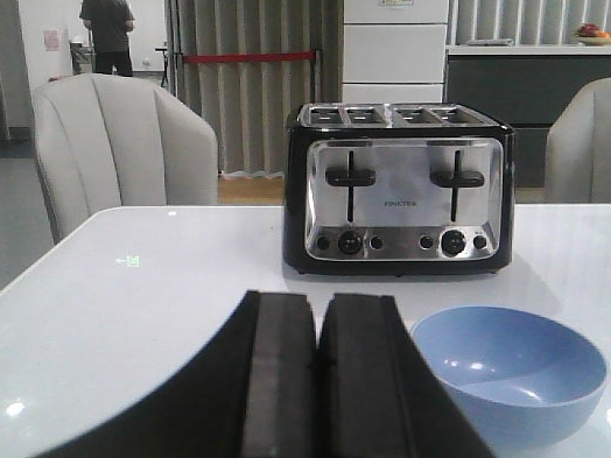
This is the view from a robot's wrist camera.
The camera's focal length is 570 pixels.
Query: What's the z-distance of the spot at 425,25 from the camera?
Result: The spot at 425,25 lies at roughly 3186 millimeters from the camera.
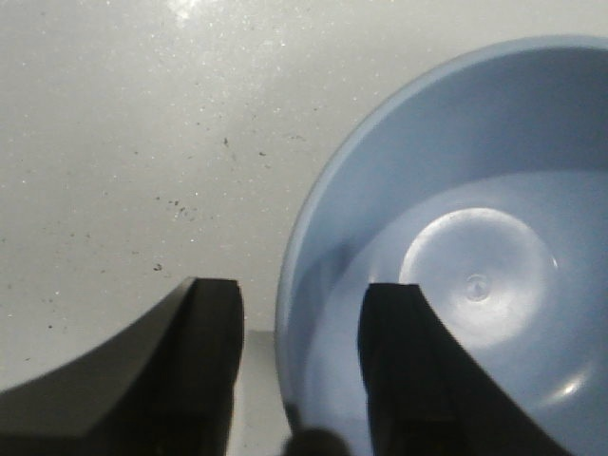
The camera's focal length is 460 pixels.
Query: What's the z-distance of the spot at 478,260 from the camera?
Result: The spot at 478,260 lies at roughly 162 millimeters from the camera.
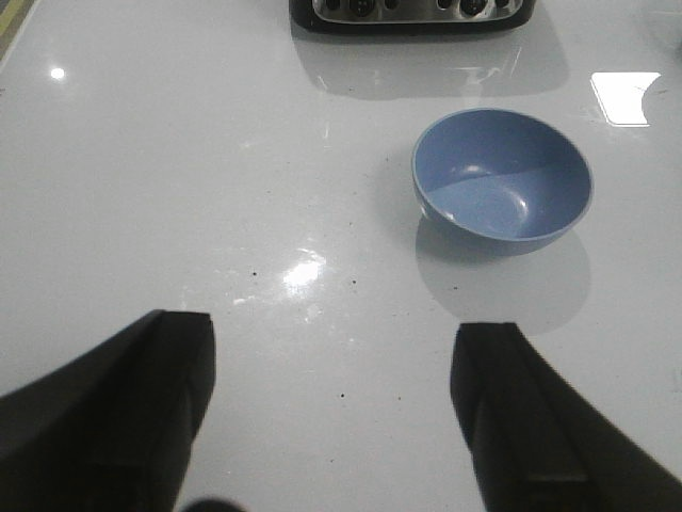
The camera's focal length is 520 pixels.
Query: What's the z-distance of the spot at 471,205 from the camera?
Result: The spot at 471,205 lies at roughly 442 millimeters from the camera.
